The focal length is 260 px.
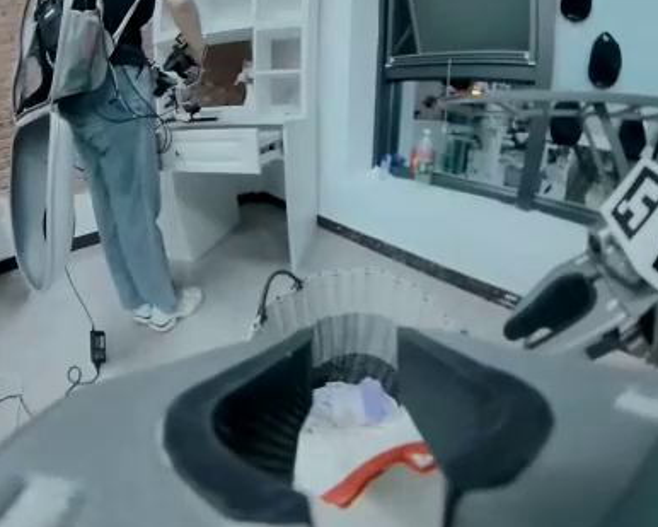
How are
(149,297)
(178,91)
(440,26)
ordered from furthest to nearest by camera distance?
1. (178,91)
2. (440,26)
3. (149,297)

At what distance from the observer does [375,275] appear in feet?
2.151

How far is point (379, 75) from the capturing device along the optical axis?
123.0 cm

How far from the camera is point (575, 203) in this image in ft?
2.982

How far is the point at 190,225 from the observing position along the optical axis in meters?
1.300

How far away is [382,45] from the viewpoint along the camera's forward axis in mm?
1128

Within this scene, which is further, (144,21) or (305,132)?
(305,132)

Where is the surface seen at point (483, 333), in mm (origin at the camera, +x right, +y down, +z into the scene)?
(605, 303, 947)

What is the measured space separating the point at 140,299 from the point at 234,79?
67.14 inches

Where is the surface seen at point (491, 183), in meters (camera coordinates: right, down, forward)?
(0.905, -0.413, 1.220)

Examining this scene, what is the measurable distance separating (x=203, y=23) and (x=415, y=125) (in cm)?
147.0

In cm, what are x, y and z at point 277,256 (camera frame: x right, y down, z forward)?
(-28.9, -3.4, 144.0)

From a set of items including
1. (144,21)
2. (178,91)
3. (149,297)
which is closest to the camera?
(144,21)

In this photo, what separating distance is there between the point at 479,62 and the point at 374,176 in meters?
0.878

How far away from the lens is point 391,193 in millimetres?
1307

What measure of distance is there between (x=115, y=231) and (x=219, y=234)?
83.0cm

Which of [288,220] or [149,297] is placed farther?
[288,220]

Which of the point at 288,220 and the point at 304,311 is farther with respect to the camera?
the point at 288,220

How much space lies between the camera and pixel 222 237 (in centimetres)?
161.5

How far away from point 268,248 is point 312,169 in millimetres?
532

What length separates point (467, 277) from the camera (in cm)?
113.0

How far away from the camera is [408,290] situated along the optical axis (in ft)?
2.025

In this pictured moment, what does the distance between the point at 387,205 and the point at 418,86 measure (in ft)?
2.696
